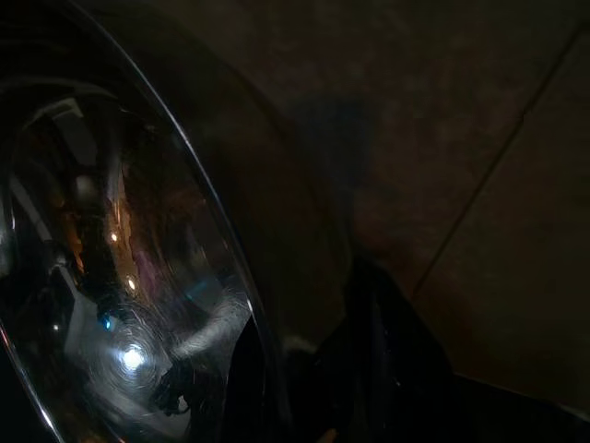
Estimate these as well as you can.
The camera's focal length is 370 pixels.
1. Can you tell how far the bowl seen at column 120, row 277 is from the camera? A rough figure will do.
It's roughly 161mm from the lens.
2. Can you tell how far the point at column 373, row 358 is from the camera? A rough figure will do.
It's roughly 72mm from the lens.
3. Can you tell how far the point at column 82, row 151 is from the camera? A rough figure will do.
It's roughly 136mm from the lens.
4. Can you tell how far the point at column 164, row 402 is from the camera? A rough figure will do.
It's roughly 163mm from the lens.
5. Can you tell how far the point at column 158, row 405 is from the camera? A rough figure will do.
It's roughly 165mm from the lens.
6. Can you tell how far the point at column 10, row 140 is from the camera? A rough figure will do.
It's roughly 139mm from the lens.
